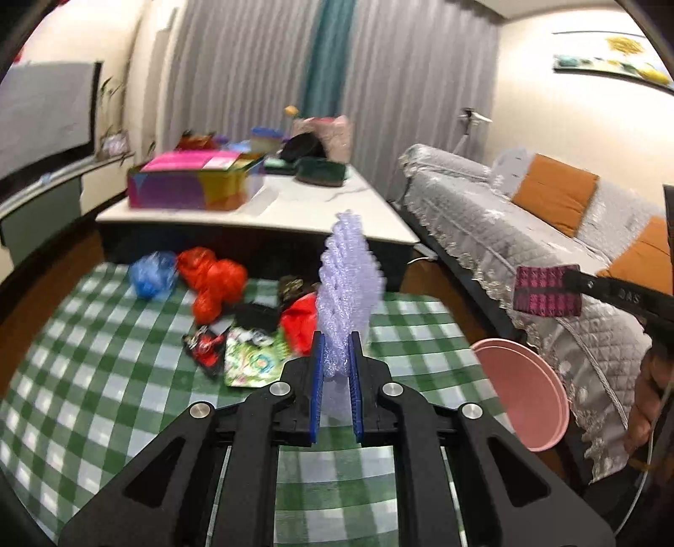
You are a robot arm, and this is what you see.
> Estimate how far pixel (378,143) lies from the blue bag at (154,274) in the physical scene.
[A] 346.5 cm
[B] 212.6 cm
[B] 212.6 cm
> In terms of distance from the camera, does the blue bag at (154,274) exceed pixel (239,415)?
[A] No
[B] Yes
[B] Yes
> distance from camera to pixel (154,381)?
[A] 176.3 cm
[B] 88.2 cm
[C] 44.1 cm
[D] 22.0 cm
[D] 22.0 cm
